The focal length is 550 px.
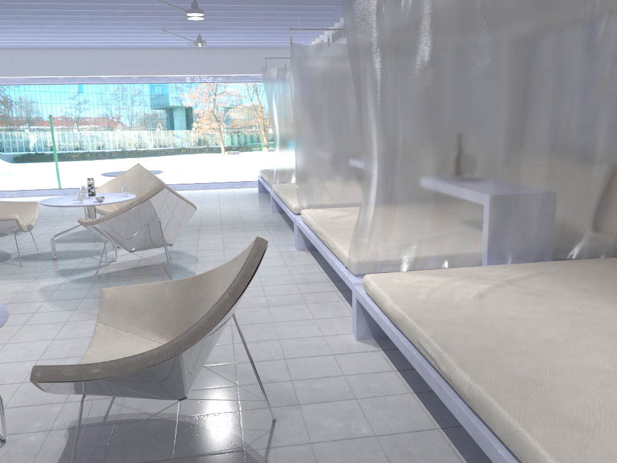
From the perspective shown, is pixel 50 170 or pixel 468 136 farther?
pixel 50 170

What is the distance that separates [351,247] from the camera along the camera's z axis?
302 cm

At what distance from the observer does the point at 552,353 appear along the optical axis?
185cm

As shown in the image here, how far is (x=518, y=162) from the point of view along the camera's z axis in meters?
3.10

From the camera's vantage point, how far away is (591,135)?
3.12m

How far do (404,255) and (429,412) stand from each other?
0.97 meters

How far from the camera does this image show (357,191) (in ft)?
17.1

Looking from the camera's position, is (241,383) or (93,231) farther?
(93,231)

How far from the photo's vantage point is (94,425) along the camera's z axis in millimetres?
2223

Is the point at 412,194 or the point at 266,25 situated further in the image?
the point at 266,25

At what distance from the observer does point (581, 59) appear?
9.82 feet

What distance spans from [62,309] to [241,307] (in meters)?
1.19

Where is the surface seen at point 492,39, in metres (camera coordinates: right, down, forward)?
(0.95, -0.99, 2.86)

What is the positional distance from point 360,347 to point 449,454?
1.00 m

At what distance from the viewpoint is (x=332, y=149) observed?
508cm

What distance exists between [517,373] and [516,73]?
6.09 ft

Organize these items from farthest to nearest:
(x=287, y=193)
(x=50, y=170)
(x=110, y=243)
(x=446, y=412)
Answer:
(x=50, y=170)
(x=287, y=193)
(x=110, y=243)
(x=446, y=412)

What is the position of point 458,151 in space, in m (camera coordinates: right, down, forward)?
(0.81, -0.43, 2.99)

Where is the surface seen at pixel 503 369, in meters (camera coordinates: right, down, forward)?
(0.61, 0.43, 1.74)

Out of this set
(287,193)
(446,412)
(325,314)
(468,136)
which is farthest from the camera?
(287,193)

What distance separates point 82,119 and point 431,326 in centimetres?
1050

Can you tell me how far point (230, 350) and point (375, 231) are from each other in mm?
994

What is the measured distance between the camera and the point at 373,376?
102 inches
